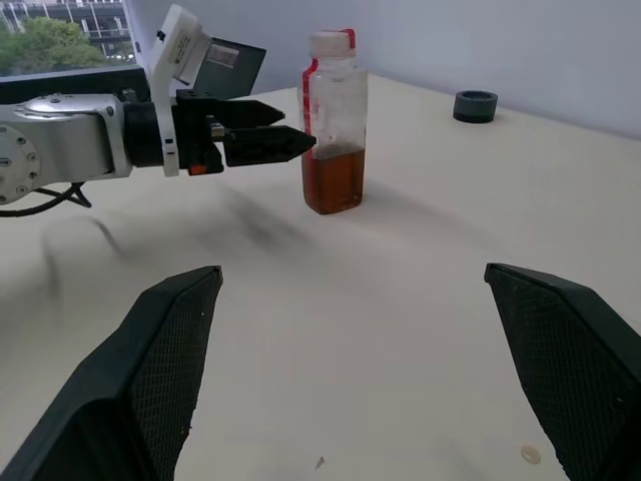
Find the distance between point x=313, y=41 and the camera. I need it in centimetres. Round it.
Approximately 32 cm.
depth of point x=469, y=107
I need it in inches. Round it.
I'd estimate 25 in.
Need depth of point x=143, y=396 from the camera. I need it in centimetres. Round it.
I'd estimate 6 cm.
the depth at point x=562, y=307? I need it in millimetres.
Depth: 73 mm.
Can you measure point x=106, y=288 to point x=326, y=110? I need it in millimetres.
Roughly 232 mm in a straight line.
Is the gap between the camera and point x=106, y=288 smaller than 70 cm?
Yes.
